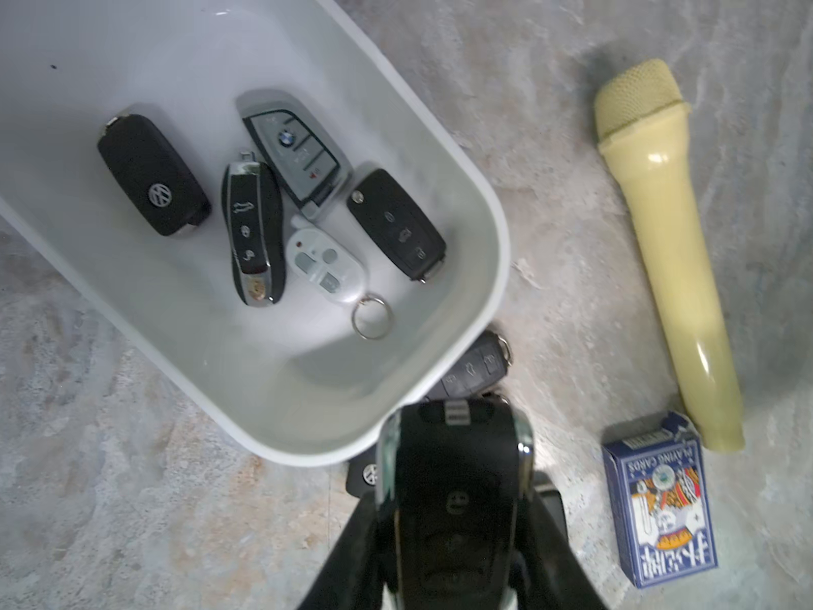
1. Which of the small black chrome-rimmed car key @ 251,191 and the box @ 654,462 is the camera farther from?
The box
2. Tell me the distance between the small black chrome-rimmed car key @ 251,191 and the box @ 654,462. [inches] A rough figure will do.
~12 in
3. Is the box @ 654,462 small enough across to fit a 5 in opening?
Yes
